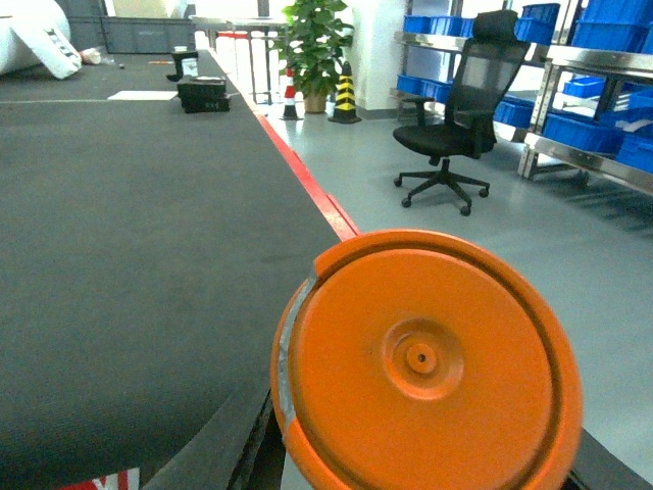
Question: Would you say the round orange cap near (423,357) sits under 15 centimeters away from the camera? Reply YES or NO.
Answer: YES

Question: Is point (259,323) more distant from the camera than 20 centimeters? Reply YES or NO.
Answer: YES

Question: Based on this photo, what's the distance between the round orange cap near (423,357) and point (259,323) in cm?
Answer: It comes to 38.9 centimeters.

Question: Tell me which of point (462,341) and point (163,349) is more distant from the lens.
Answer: I'd go with point (163,349).

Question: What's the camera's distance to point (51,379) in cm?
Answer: Around 36.5 centimeters.

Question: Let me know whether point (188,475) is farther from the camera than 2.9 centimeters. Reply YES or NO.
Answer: YES

